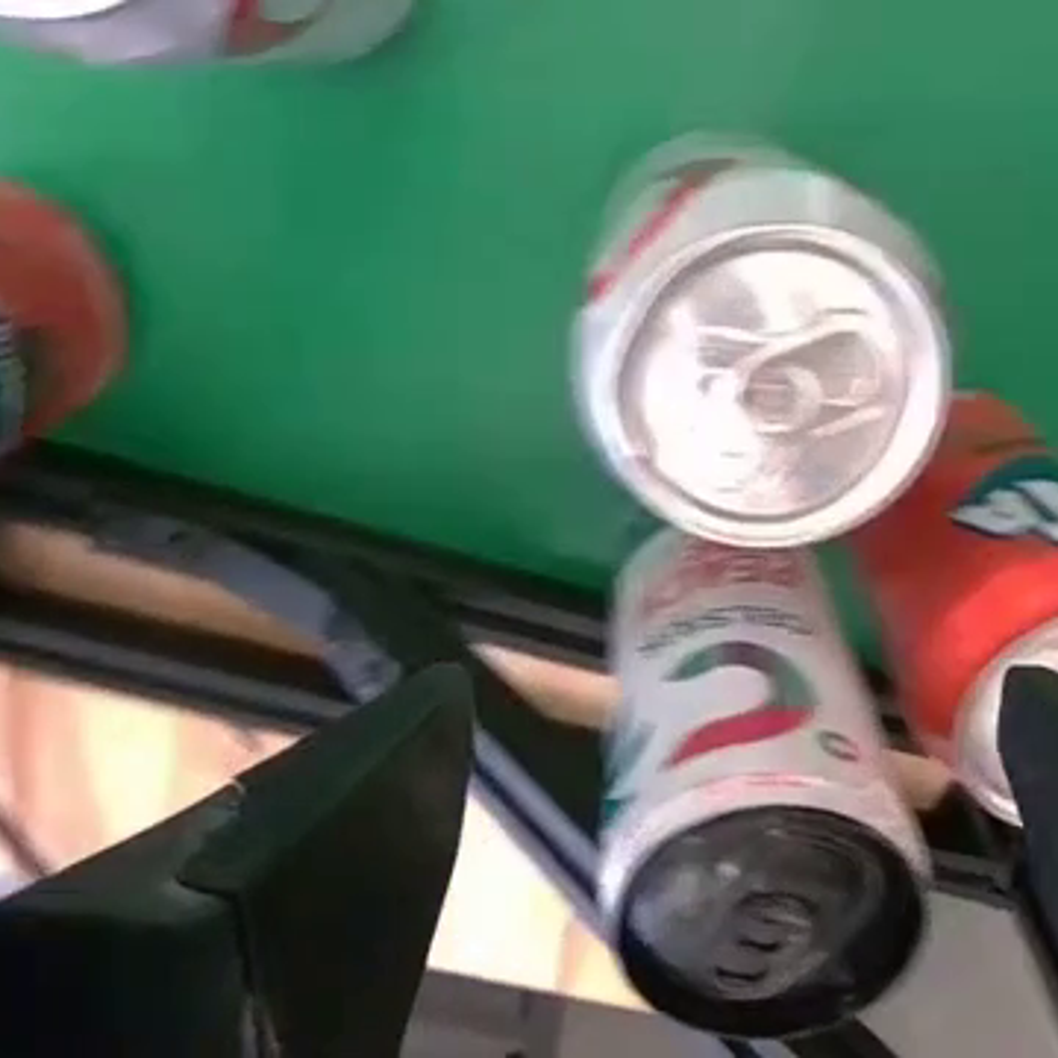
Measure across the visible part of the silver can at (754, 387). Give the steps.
Real size ~ 6.3 cm
Edge pixels: (709, 540), (819, 171)
Size in the image = sqrt((819 - 709)**2 + (540 - 171)**2) = 385 px
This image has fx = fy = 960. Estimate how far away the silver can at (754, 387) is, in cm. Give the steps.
Distance = focal length * real size / size in the image = 960 * 6.3 / 385 = 15.7 cm
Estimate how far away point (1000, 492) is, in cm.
20.8
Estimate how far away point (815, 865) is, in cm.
15.9
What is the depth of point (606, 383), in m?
0.156
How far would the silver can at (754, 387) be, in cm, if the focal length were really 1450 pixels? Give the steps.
Distance = focal length * real size / size in the image = 1450 * 6.3 / 385 = 23.7 cm
